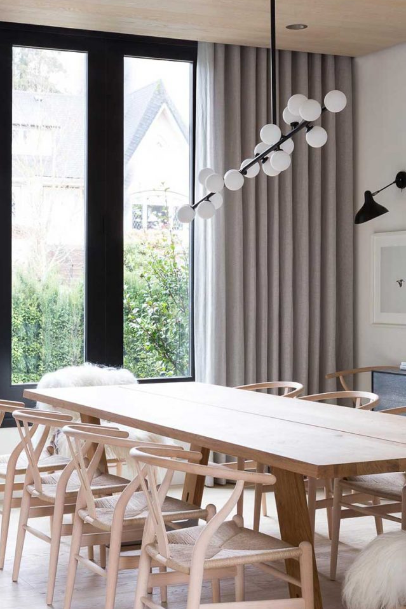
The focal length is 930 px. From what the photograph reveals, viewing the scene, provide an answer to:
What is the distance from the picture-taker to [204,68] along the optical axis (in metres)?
5.84

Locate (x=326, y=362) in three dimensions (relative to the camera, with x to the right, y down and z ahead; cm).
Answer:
(82, 39, 610)

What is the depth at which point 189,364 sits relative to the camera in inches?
235

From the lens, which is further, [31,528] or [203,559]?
[31,528]

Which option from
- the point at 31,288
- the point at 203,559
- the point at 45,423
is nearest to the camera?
the point at 203,559

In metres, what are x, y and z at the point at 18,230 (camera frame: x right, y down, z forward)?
(-1.09, -0.44, 5.48)

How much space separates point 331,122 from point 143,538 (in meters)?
3.99

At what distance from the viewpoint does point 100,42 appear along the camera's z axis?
5.67 meters

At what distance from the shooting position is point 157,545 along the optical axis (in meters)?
2.71

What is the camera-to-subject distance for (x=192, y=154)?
19.6 feet

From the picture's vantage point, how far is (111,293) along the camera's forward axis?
5.69m

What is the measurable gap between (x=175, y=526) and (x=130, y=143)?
2.71 m

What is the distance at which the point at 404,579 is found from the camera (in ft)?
8.28

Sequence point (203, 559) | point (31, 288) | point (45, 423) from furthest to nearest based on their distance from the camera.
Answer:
1. point (31, 288)
2. point (45, 423)
3. point (203, 559)

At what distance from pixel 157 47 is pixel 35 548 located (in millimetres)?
3198

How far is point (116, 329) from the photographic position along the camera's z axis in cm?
571

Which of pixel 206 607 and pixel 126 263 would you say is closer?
pixel 206 607

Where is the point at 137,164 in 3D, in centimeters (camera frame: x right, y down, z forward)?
(-41, -88, 584)

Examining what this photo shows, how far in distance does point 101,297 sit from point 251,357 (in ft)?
3.36

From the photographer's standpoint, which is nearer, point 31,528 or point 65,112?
point 31,528

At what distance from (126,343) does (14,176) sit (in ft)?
4.03

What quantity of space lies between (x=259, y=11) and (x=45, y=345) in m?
2.27

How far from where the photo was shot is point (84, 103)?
18.6ft
